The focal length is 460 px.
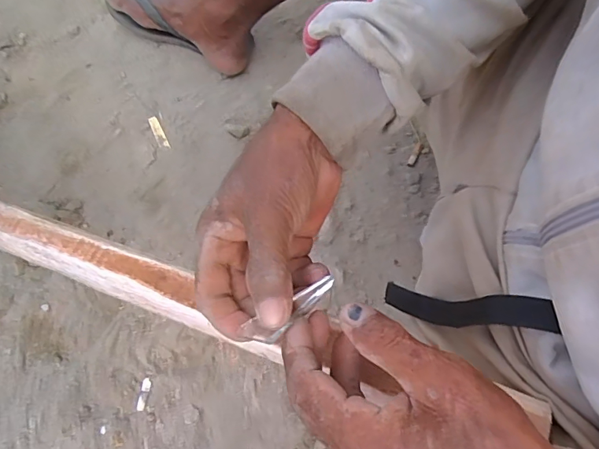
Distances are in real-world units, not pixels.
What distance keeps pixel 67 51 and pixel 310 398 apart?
28.99 inches

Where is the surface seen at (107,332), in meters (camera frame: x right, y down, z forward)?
(-0.272, 0.154, 0.646)

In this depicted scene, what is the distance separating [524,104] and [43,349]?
651 mm

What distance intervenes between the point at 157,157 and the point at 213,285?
1.533 ft

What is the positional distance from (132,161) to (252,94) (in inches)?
8.33

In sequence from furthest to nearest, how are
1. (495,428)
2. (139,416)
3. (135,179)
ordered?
(135,179) → (139,416) → (495,428)

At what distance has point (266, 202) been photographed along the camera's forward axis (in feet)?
0.844

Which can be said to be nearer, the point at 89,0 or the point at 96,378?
the point at 96,378

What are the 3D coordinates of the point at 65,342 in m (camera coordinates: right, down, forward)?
(-0.325, 0.164, 0.633)

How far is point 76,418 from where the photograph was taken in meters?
0.607

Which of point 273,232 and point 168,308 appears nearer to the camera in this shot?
point 273,232

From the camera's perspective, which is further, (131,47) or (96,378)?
(131,47)

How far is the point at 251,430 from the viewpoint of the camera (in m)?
0.637

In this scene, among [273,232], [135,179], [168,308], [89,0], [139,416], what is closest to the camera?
[273,232]

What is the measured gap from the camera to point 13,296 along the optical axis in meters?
0.641

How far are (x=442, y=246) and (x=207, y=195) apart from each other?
0.375 meters

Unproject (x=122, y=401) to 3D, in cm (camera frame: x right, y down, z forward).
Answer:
(-23.9, 23.8, 61.4)

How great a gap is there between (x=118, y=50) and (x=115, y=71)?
4.3 centimetres

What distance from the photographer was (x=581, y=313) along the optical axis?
0.740 ft

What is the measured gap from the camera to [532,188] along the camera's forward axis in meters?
0.324

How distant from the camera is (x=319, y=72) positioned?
0.931ft

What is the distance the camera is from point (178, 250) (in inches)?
25.27

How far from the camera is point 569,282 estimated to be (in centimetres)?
22.2
